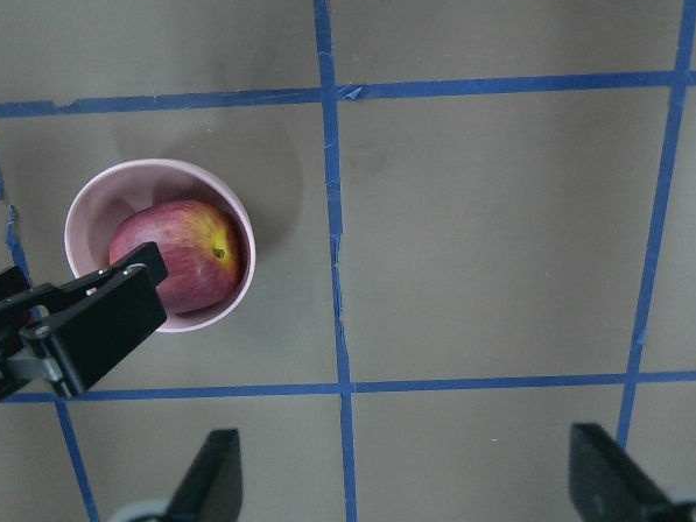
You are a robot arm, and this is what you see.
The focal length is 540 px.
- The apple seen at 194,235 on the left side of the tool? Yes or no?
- Yes
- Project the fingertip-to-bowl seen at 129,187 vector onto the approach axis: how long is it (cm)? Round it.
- About 21 centimeters along the axis.
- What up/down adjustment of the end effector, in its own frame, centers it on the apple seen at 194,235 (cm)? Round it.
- In the gripper frame, the vertical correction needed to align with the apple seen at 194,235 is 4 centimeters up.
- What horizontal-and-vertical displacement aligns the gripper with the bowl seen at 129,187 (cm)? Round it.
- Move 17 centimeters to the left and 7 centimeters up to align with the bowl seen at 129,187.
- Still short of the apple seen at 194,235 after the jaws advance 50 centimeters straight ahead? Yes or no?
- No
